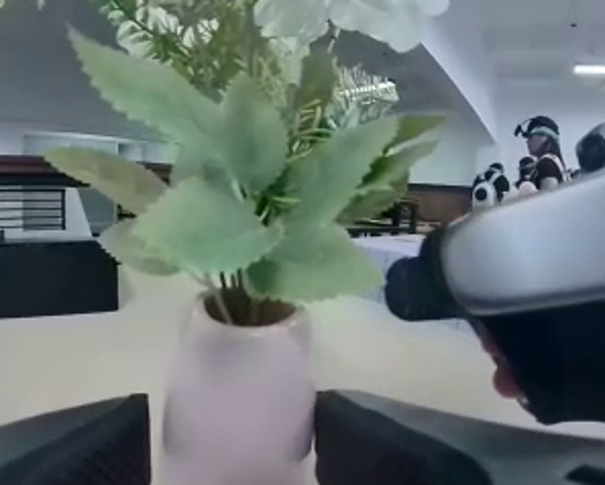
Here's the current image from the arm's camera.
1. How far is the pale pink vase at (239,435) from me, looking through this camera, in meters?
0.073 m.
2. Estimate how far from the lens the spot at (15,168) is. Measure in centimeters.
52.3 cm.
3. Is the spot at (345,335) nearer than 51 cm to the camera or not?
Yes.
